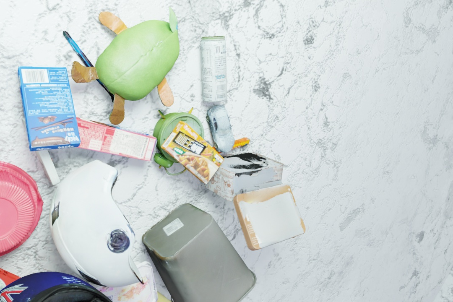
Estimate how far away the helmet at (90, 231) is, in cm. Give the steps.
Edge pixels: (87, 163), (121, 287)
True size across the view ≈ 25.0 cm
Size in pixels = √((121 - 87)² + (287 - 163)²) = 129 px
Focal length ≈ 380 px
Distance = focal length × true size / size in pixels = 380 × 25.0 / 129 = 73.6 cm
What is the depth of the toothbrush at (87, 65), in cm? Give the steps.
Edge pixels: (62, 31), (114, 98)
True size across the view ≈ 16.9 cm
Size in pixels = √((114 - 62)² + (98 - 31)²) = 85 px
Distance = focal length × true size / size in pixels = 380 × 16.9 / 85 = 75.6 cm
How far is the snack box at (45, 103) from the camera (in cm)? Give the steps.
Edge pixels: (42, 67), (55, 148)
True size across the view ≈ 14.9 cm
Size in pixels = √((55 - 42)² + (148 - 67)²) = 82 px
Distance = focal length × true size / size in pixels = 380 × 14.9 / 82 = 69.0 cm
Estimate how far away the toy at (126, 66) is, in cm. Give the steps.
Edge pixels: (113, 14), (113, 124)
True size across the view ≈ 22.2 cm
Size in pixels = 124 - 14 = 110 px
Distance = focal length × true size / size in pixels = 380 × 22.2 / 110 = 76.7 cm
